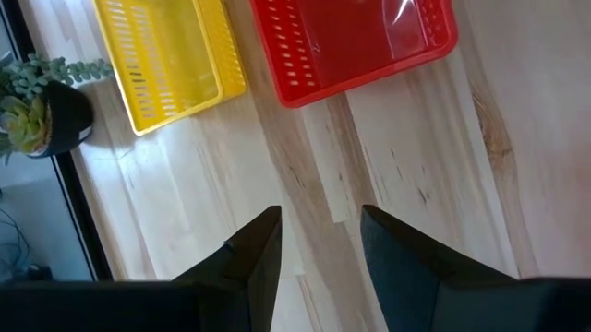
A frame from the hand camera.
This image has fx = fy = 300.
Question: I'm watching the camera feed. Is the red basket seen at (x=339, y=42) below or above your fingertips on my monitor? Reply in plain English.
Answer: In the frame, the red basket seen at (x=339, y=42) is above the fingertips.

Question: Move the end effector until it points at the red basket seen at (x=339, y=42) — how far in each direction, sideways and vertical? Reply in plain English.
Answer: You'd go 2.3 cm right and 6.9 cm up.

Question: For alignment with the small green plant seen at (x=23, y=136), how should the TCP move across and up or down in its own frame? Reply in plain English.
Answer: Go 31.7 cm left and 2.4 cm down.

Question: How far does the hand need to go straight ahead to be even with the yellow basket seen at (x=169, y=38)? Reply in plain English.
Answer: Around 25.2 cm to go.

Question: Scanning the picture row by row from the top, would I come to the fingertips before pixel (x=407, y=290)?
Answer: Yes.

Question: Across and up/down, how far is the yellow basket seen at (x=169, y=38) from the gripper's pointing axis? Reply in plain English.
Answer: The gripper should go 15.0 cm left and 7.8 cm up.

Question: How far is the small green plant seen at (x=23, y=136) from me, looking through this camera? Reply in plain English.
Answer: 32.9 cm, roughly.

